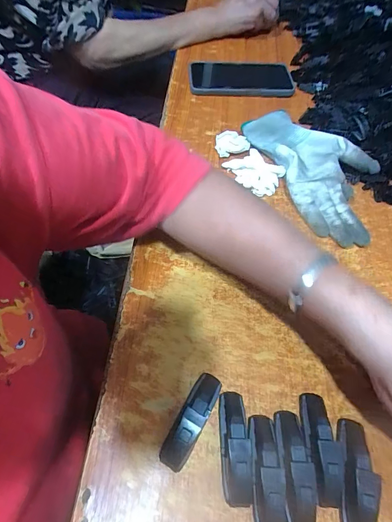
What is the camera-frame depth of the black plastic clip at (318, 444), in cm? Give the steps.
Opposite edges: (311, 393), (337, 508)
Physical size across the line of sight: about 9.2 cm
Size in the image = sqrt((337 - 311)^2 + (508 - 393)^2) = 118 px
Focal length: about 320 px
Depth = focal length * physical size / size in the image = 320 * 9.2 / 118 = 24.9 cm
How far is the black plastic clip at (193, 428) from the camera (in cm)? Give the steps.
Opposite edges: (213, 375), (167, 467)
Physical size across the line of sight: about 8.2 cm
Size in the image = sqrt((213 - 167)^2 + (467 - 375)^2) = 103 px
Depth = focal length * physical size / size in the image = 320 * 8.2 / 103 = 25.5 cm
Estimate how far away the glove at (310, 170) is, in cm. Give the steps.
Opposite edges: (272, 112), (367, 245)
Physical size across the line of sight: about 20.5 cm
Size in the image = sqrt((367 - 272)^2 + (245 - 112)^2) = 163 px
Depth = focal length * physical size / size in the image = 320 * 20.5 / 163 = 40.2 cm
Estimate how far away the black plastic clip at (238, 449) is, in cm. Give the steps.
Opposite edges: (232, 392), (239, 507)
Physical size across the line of sight: about 9.0 cm
Size in the image = sqrt((239 - 232)^2 + (507 - 392)^2) = 115 px
Depth = focal length * physical size / size in the image = 320 * 9.0 / 115 = 25.0 cm
